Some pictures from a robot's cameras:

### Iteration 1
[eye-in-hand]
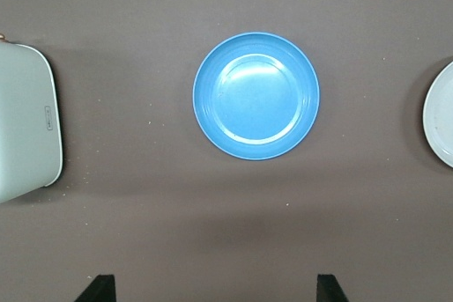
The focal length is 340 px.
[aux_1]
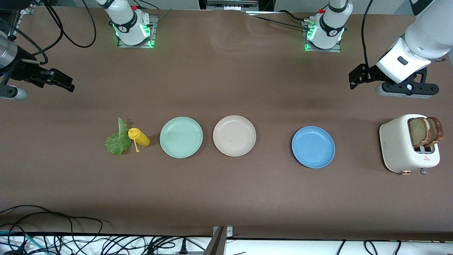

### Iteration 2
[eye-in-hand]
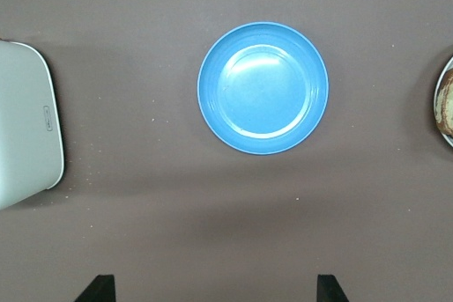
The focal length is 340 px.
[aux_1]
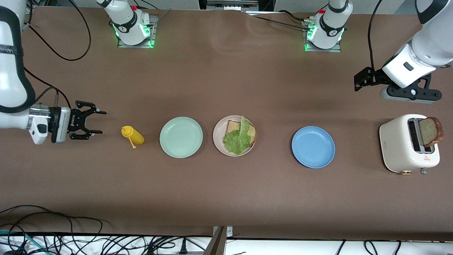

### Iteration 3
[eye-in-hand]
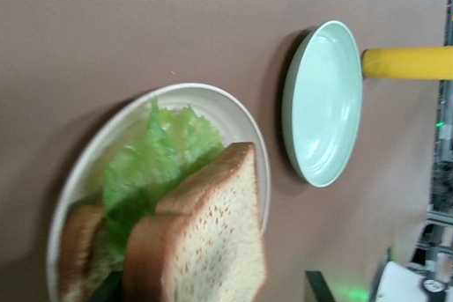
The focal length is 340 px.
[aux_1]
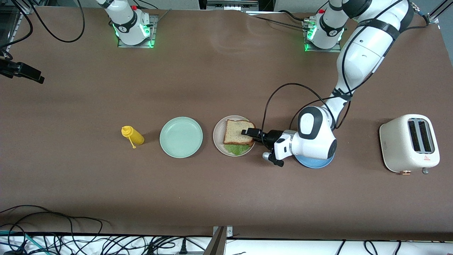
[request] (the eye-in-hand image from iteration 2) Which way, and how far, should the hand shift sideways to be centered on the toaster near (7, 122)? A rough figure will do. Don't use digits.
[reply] Left by two hundred seventy-five millimetres.
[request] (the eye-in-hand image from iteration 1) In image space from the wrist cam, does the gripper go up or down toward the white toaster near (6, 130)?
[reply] Up.
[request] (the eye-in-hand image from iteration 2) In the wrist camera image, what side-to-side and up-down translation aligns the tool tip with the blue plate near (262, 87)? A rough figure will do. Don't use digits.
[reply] Right by forty-six millimetres, up by one hundred thirty-one millimetres.
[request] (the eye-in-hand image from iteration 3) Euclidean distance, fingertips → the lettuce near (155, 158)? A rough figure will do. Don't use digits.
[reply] Seventy-three millimetres.
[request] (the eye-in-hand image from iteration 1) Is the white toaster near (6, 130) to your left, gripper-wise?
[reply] Yes.
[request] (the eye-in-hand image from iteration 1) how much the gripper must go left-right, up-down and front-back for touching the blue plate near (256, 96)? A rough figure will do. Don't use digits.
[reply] Right by thirty-eight millimetres, up by one hundred eighteen millimetres, forward by three hundred ninety-eight millimetres.
